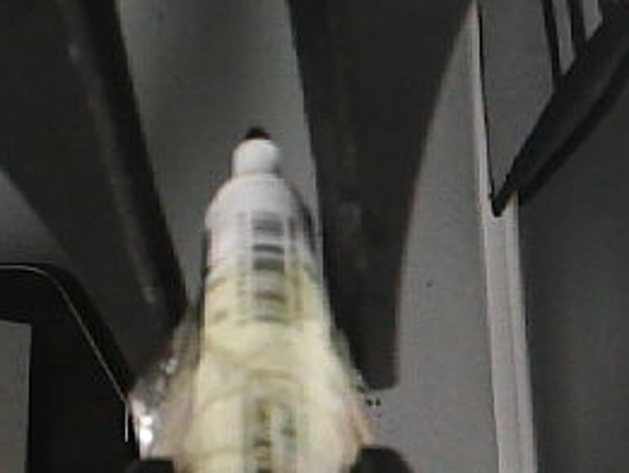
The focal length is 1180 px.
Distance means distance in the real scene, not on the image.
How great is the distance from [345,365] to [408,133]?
2.8cm

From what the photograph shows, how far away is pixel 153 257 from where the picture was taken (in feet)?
0.46

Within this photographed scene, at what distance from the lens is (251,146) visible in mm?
163

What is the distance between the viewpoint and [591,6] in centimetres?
51.6

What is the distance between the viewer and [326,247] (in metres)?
0.16

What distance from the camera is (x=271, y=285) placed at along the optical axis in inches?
5.25

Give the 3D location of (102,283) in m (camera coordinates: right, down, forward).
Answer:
(-0.025, 0.006, 0.138)

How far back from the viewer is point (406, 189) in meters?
0.14

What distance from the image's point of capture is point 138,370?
14.6cm

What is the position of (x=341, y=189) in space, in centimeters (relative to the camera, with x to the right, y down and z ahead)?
(0.3, -0.6, 14.0)

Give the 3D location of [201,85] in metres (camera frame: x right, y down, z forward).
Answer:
(-0.121, -0.161, 1.252)

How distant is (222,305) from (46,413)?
91.1 cm

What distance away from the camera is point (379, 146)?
13.7 centimetres

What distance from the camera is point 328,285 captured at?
6.05 inches
